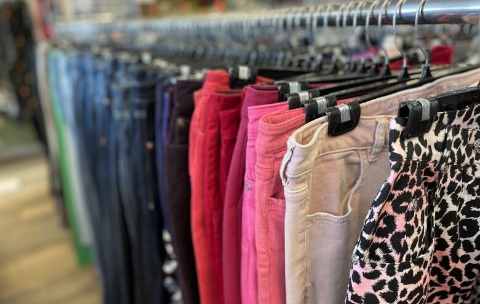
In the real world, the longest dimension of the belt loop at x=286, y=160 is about 48 mm.
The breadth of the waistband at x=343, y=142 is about 32 mm.
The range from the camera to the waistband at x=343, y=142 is 552 mm.
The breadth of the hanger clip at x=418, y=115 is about 37 mm.
